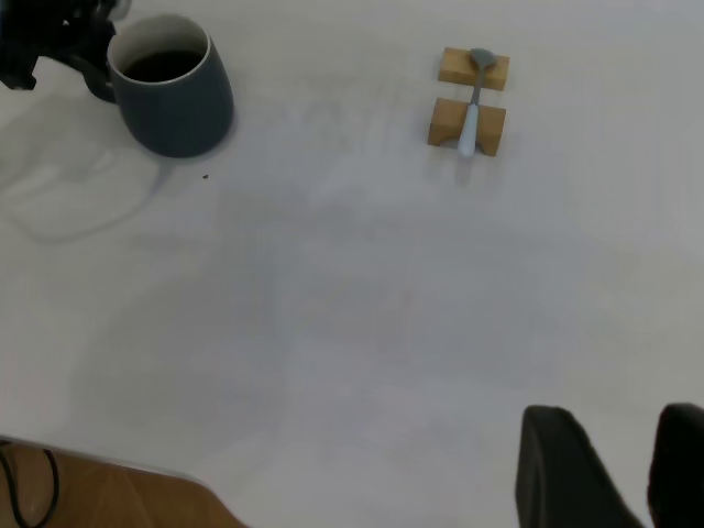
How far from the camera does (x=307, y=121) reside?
0.60m

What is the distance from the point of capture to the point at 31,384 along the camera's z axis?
18.93 inches

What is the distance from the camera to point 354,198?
55.9 centimetres

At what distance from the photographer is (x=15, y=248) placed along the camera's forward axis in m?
0.54

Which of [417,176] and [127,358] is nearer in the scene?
[127,358]

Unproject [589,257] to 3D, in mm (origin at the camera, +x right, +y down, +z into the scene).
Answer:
(191, -10, 530)

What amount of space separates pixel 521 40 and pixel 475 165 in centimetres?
16.2

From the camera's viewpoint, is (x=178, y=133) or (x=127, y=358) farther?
(x=178, y=133)

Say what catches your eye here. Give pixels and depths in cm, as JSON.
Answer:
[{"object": "spoon", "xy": [473, 103], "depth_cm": 56.4}]

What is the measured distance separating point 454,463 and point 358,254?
6.92 inches

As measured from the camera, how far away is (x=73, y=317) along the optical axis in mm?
507

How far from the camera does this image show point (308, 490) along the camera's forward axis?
0.44 meters

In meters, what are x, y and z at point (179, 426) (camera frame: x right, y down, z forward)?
(-0.115, 0.108, 0.466)

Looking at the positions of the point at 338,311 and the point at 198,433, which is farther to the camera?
the point at 338,311

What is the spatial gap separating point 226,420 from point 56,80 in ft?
1.21

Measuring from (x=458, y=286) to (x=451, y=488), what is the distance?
0.15m

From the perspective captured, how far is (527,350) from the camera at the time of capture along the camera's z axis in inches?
19.36

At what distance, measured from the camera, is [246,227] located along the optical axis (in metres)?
0.55
